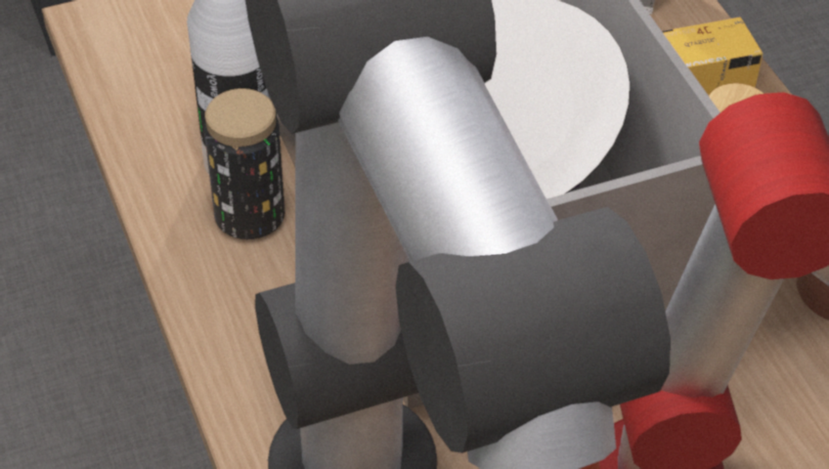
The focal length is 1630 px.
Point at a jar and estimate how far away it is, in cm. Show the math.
Location: (244, 163)
Opposite edges: (208, 166), (281, 161)
Apparent size = sqrt((281 - 208)**2 + (166 - 161)**2) = 73 px
Actual size ~ 6.7 cm
Depth = focal length * actual size / apparent size = 1630 * 6.7 / 73 = 149.6 cm
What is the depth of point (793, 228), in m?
1.076
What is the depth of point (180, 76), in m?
1.724
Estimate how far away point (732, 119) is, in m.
1.110
